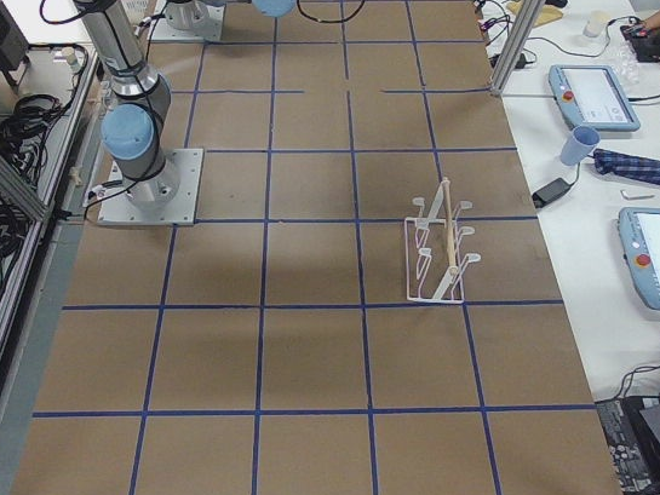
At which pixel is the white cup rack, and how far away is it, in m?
(436, 264), 1.107 m
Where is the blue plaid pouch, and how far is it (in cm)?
(627, 167), 131.0 cm
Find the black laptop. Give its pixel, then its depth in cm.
(652, 441), 90.3 cm
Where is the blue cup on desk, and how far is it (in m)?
(584, 138), 1.312 m
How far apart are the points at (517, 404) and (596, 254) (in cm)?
52.7
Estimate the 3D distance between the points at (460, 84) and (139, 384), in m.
1.270
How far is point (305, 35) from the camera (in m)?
1.559
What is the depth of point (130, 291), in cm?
108.4
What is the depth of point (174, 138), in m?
1.323
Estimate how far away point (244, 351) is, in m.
1.007
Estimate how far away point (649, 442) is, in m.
0.909
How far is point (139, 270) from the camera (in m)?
1.113
